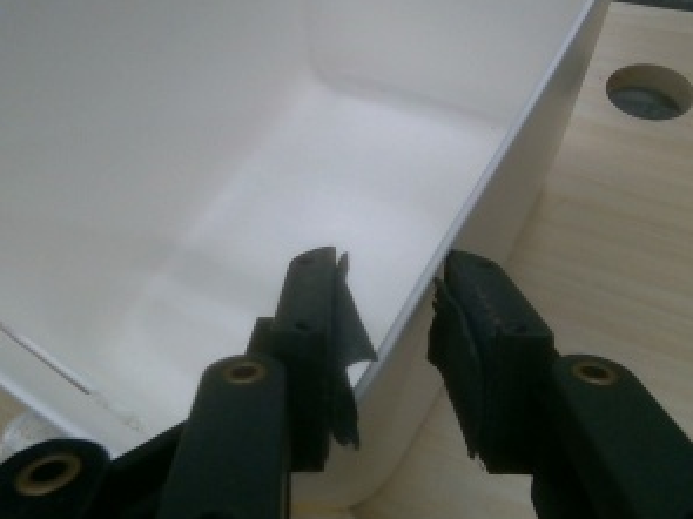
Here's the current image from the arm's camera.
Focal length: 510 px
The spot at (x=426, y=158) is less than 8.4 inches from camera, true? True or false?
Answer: false
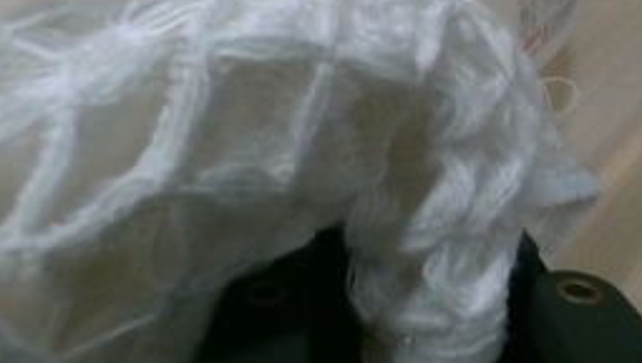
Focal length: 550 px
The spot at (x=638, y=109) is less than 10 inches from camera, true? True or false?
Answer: true
